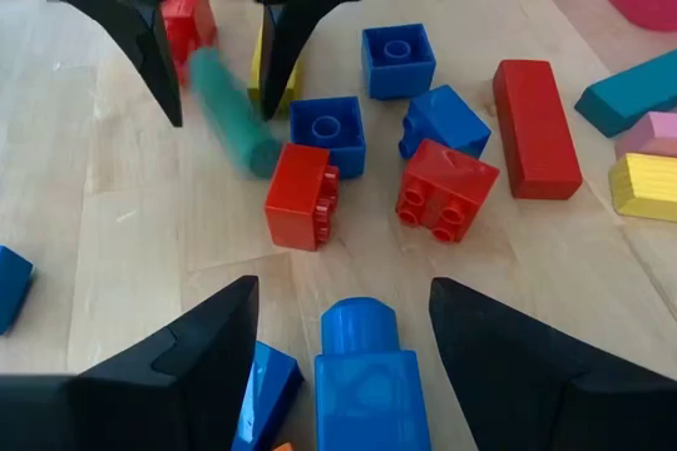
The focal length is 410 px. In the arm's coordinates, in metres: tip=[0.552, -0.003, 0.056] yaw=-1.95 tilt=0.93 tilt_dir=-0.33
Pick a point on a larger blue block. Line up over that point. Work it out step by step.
Larger blue block: pixel (662, 83)
Going straight down, the gripper lands at: (347, 331)
Gap right in the image ≈ 0.154 m
Gap up in the image ≈ 0.118 m
Image right, in the arm's axes = (cos(yaw), sin(yaw)) = (cos(-1.95), sin(-1.95)) = (-0.370, -0.929)
Image up, in the arm's axes = (-sin(yaw), cos(yaw)) = (0.929, -0.370)
Move = gap right × image right + gap up × image up = 0.154 × (-0.370, -0.929) + 0.118 × (0.929, -0.370) = (0.053, -0.187) m
New position = tip + move = (0.552, -0.003) + (0.053, -0.187) = (0.605, -0.190) m
Distance to move = √(0.053² + (-0.187)²) = 0.194 m
Lined up before moving (within 0.02 m)? 0.194 ≥ 0.02, so no
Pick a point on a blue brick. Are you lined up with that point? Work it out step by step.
Blue brick: pixel (441, 120)
Going straight down, the gripper lands at: (347, 331)
Gap right in the image ≈ 0.043 m
Gap up in the image ≈ 0.085 m
Image right, in the arm's axes = (cos(yaw), sin(yaw)) = (cos(-1.95), sin(-1.95)) = (-0.370, -0.929)
Image up, in the arm's axes = (-sin(yaw), cos(yaw)) = (0.929, -0.370)
Move = gap right × image right + gap up × image up = 0.043 × (-0.370, -0.929) + 0.085 × (0.929, -0.370) = (0.063, -0.071) m
New position = tip + move = (0.552, -0.003) + (0.063, -0.071) = (0.615, -0.074) m
Distance to move = √(0.063² + (-0.071)²) = 0.095 m
Lined up (within 0.02 m)? 0.095 ≥ 0.02, so no
